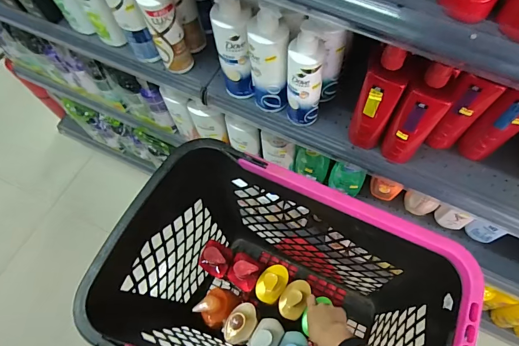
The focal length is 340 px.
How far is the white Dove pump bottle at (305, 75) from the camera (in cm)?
64.3
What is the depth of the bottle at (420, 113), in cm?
60.0
